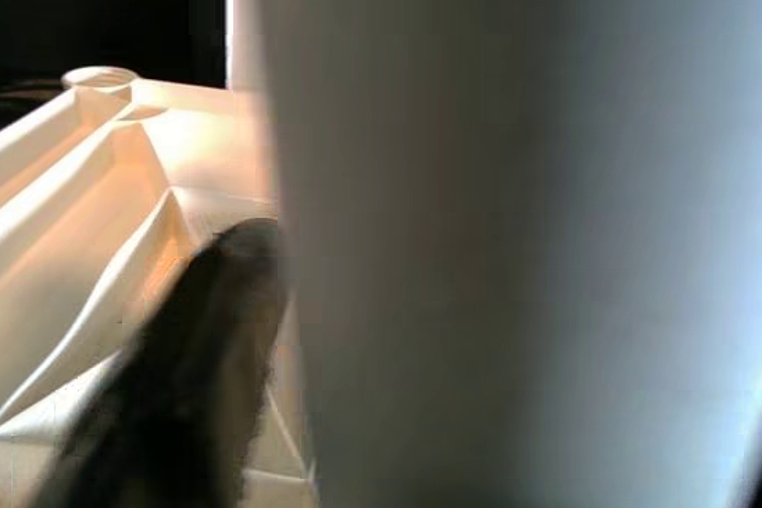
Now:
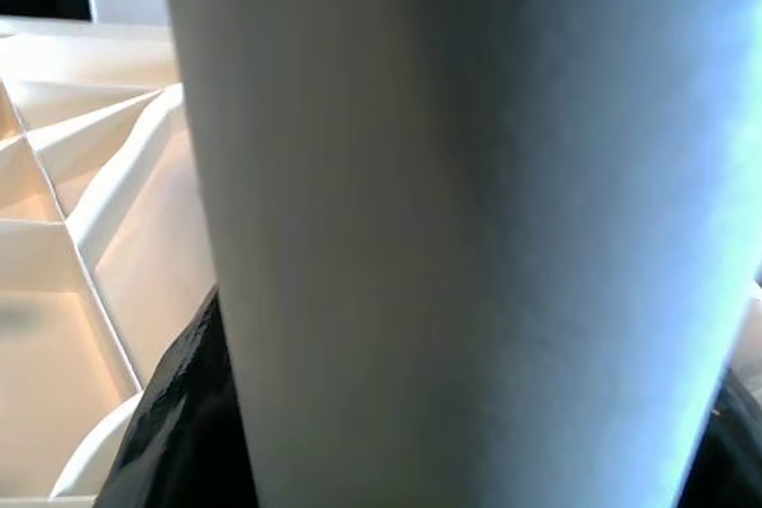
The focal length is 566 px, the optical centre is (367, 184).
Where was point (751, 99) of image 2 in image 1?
out of view
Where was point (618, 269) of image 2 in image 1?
out of view
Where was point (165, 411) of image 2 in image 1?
on the gripper
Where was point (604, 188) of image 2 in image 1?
out of view
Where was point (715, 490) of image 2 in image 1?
out of view
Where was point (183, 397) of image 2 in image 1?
on the gripper
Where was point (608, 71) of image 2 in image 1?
out of view
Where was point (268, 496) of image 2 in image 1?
out of view
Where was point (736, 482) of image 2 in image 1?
out of view
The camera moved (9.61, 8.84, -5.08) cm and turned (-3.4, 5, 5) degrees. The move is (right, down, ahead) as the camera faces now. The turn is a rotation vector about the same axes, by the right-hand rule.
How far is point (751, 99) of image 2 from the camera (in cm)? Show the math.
Same point in image 1: out of view, so can't triangulate
Estimated depth ≈ 4.9 cm
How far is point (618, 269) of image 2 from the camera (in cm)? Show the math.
Same point in image 1: out of view, so can't triangulate
Estimated depth ≈ 5.2 cm
